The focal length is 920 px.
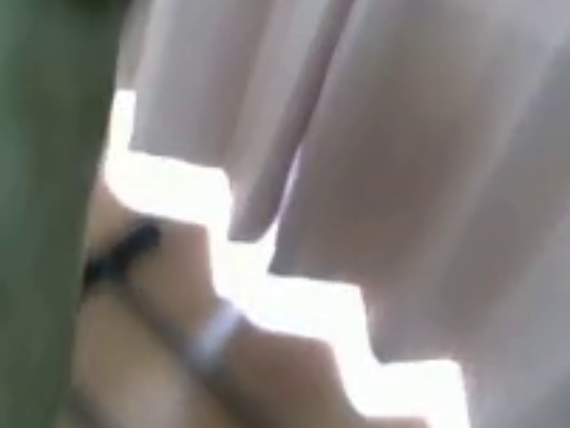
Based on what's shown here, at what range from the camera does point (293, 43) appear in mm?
879

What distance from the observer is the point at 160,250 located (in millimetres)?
1197

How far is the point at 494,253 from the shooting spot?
2.929 ft

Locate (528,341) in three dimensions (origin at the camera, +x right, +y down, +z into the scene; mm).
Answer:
(240, 127, 942)

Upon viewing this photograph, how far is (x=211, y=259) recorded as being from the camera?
1.188 m

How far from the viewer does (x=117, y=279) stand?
45.85 inches

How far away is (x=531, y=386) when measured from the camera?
3.216 ft

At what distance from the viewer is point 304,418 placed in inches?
43.56

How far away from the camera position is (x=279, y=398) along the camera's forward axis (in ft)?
3.657

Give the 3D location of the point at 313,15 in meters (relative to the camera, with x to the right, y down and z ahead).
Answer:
(0.024, -0.180, 0.843)

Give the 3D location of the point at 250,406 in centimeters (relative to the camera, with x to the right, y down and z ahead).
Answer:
(-4.3, 23.0, 110.4)

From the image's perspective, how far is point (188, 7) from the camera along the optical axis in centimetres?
93.3
